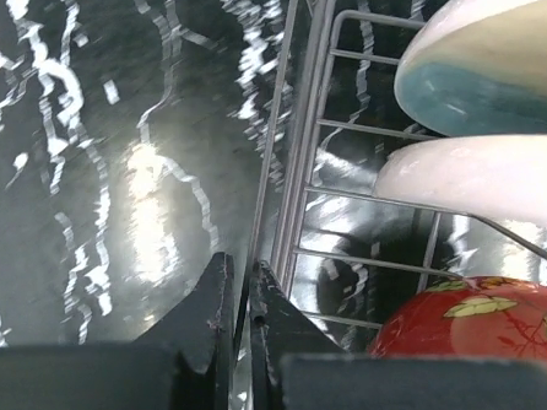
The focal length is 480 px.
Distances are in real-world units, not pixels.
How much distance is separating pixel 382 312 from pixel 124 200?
0.14m

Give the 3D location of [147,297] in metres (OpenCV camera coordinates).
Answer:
(-0.067, 0.049, 0.251)

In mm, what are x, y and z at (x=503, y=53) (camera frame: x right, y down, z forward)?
(57, -37, 120)

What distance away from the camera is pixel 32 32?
0.23m

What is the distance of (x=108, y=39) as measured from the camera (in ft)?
0.74

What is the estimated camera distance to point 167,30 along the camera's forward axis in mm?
224

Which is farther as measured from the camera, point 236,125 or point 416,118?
point 236,125

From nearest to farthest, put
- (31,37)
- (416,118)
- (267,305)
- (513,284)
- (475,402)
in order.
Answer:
1. (475,402)
2. (267,305)
3. (416,118)
4. (513,284)
5. (31,37)

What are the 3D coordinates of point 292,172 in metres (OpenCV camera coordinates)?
(0.009, -0.016, 0.236)

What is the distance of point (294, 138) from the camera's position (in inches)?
9.19

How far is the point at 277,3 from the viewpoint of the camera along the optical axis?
8.75 inches

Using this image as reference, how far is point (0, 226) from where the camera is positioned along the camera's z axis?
24.4 centimetres

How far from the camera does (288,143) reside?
23.4cm

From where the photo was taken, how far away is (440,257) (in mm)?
246

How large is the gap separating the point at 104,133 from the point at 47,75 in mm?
39

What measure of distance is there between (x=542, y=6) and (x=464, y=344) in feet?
0.36

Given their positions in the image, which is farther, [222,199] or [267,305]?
[222,199]

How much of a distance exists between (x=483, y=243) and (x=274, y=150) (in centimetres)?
11.6

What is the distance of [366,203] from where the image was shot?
241 millimetres

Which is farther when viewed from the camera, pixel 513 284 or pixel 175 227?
pixel 175 227

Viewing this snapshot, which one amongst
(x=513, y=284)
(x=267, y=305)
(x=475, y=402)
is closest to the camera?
(x=475, y=402)

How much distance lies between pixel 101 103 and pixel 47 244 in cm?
8.0

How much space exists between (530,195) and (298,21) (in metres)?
0.16
